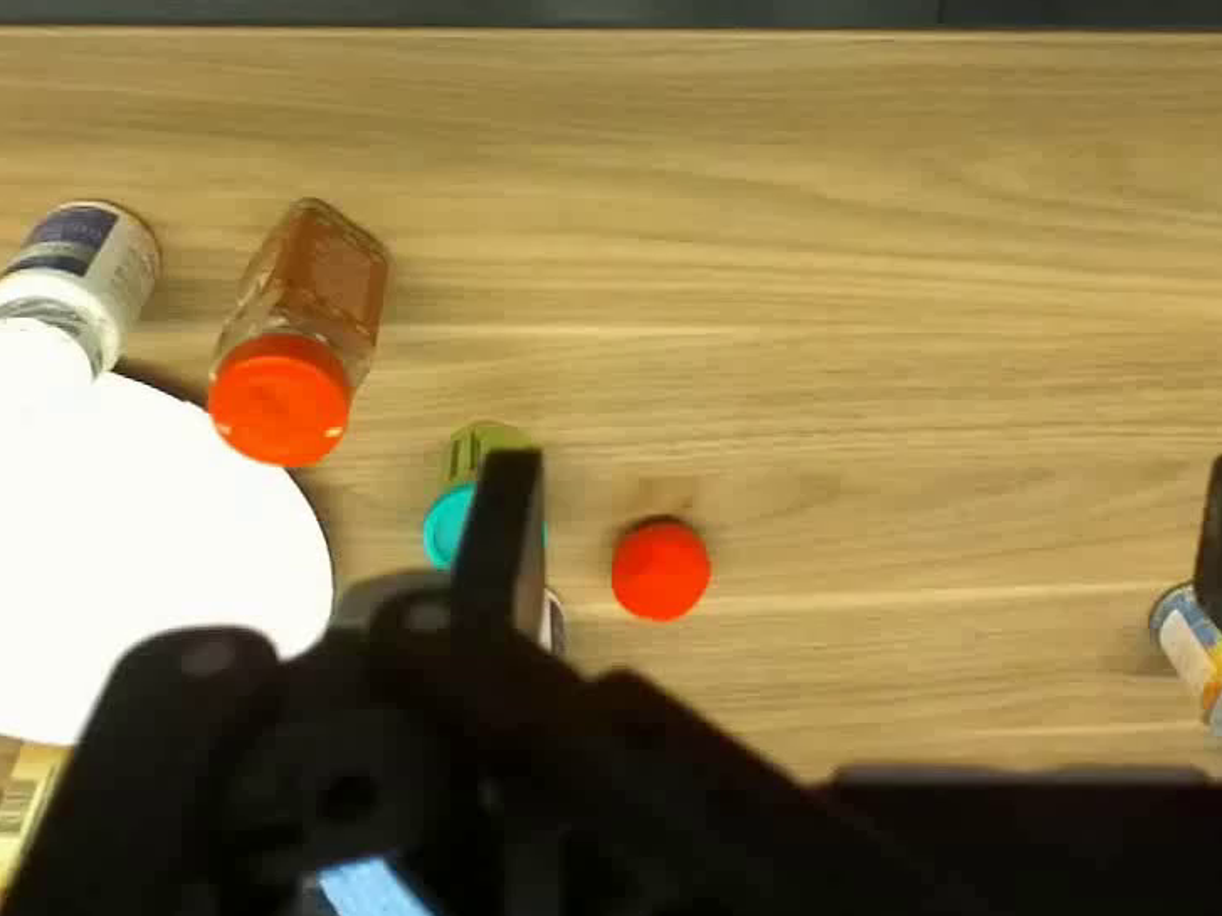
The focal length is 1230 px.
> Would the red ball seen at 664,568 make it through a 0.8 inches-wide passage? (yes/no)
No.
